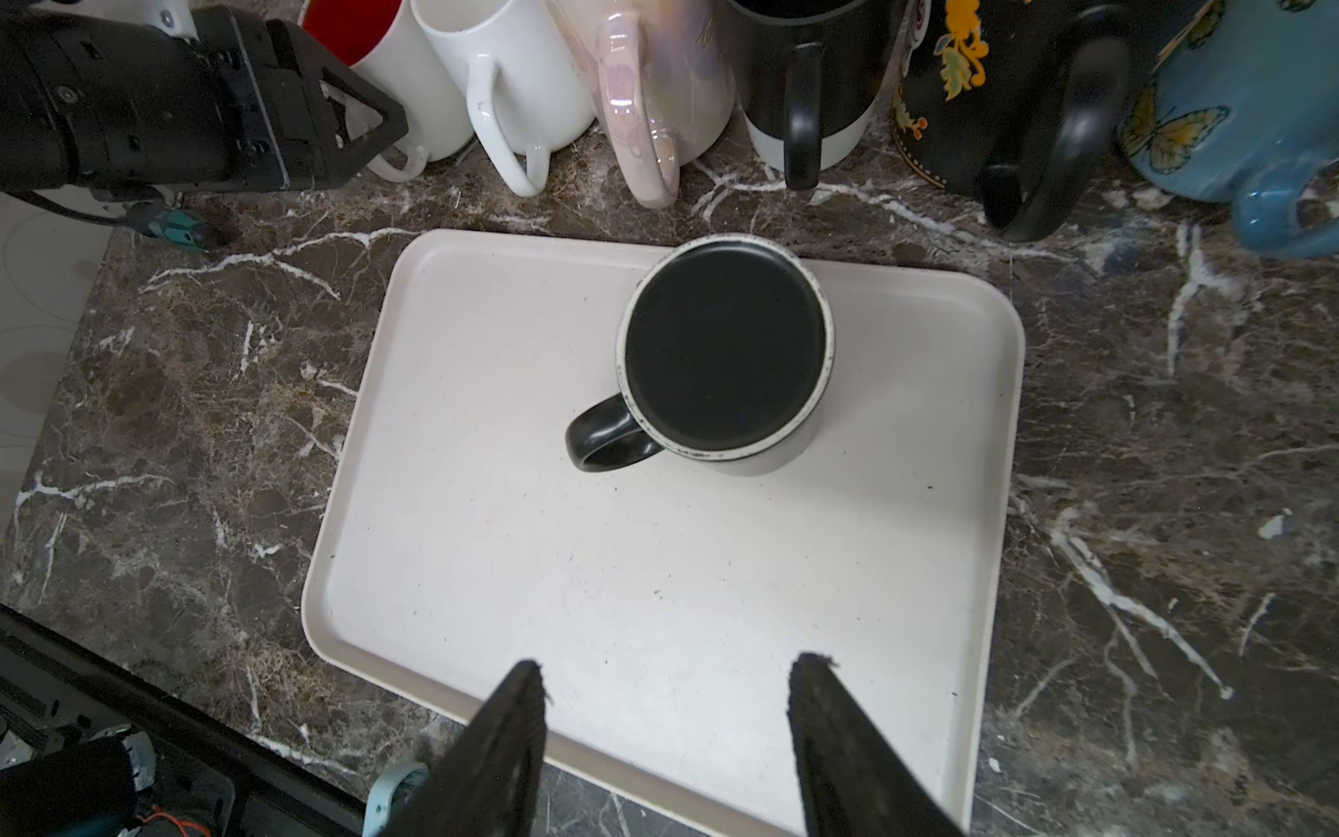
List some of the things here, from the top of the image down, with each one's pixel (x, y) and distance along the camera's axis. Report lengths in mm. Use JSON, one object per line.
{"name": "pink pearlescent mug", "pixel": [655, 73], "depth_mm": 224}
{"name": "black mug", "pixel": [809, 74], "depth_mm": 186}
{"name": "white mug", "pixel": [526, 102], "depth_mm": 276}
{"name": "black mug", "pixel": [1012, 107], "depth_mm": 192}
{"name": "black mug", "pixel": [724, 347], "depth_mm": 169}
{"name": "white tray", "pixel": [667, 603], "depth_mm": 252}

